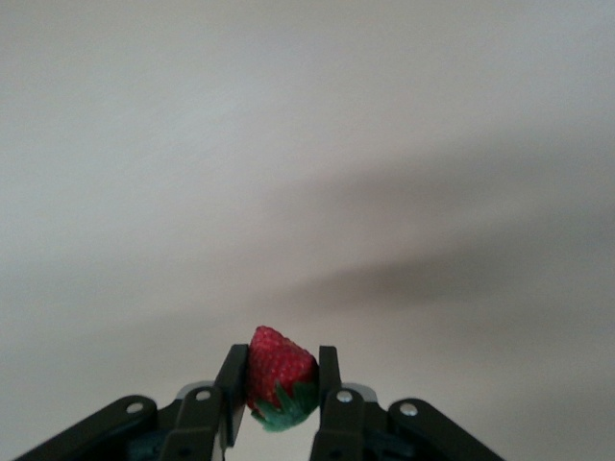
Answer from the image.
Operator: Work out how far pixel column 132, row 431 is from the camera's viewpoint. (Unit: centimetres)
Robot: 10.2
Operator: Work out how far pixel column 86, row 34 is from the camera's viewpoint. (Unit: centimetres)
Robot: 25.3
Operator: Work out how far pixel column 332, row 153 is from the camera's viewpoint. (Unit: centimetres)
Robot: 26.0
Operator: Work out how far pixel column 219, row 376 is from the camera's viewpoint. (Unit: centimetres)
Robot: 13.3
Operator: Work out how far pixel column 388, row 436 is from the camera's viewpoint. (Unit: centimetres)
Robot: 10.6
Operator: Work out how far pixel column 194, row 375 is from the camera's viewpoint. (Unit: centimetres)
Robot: 30.5
